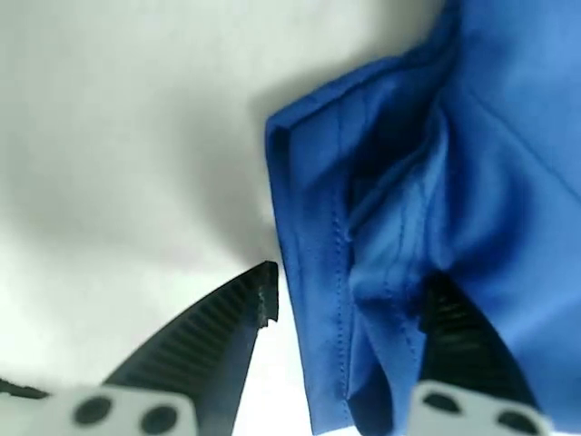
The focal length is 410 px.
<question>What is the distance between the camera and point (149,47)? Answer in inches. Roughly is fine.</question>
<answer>about 4 in</answer>
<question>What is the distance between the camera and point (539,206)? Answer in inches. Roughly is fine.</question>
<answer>about 4 in</answer>
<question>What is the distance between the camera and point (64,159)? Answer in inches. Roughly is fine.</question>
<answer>about 4 in</answer>
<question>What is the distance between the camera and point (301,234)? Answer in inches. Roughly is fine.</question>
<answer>about 4 in</answer>
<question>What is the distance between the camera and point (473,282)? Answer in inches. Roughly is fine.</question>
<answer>about 5 in</answer>
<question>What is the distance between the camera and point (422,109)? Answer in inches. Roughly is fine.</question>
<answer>about 4 in</answer>
